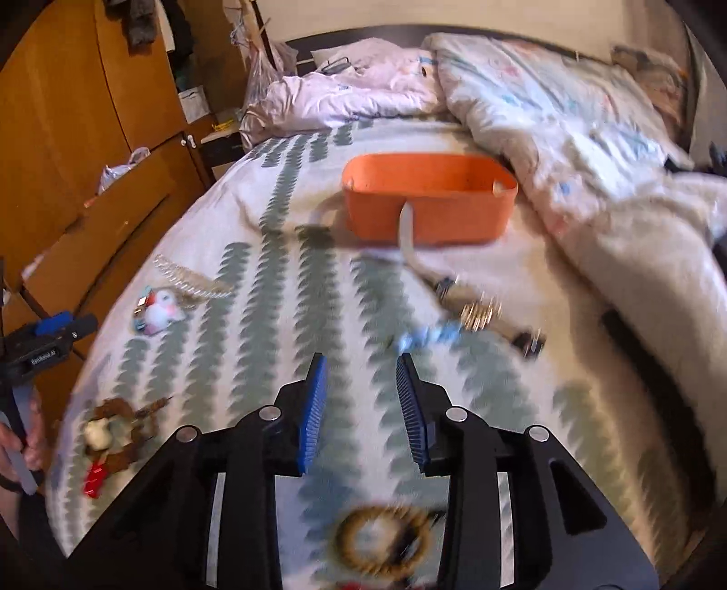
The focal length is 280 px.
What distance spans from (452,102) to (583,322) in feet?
2.344

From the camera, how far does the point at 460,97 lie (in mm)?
613

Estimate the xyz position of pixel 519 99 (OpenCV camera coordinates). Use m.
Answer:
(0.517, -0.622, 0.642)

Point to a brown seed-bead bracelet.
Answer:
(123, 435)

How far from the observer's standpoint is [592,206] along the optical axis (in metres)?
0.235

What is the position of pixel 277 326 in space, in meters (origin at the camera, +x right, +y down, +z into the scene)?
(-0.078, 0.033, 0.259)

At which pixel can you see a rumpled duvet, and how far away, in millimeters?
(567, 149), 294 millimeters

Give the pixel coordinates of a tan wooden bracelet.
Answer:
(381, 540)

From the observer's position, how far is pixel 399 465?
0.150 meters

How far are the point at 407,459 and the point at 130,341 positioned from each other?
34.8cm

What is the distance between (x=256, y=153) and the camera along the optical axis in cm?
73.9

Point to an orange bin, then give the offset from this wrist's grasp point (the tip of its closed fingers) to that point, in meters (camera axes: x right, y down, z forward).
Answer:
(427, 213), offset (0.066, -0.114, 0.137)

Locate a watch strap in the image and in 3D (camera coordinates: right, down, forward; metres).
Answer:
(406, 232), at (0.047, -0.058, 0.273)

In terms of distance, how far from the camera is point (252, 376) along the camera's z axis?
222 mm

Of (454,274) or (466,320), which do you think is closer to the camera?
(466,320)

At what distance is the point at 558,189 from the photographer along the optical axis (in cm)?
27.3

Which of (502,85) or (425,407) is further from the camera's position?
(502,85)

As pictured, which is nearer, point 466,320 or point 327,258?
point 466,320

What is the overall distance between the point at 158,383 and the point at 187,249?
23.4 centimetres

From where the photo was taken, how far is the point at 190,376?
23.5 centimetres

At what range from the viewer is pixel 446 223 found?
0.896ft

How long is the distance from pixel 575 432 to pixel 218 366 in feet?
1.007

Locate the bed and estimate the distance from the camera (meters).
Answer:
(254, 254), 0.364 meters
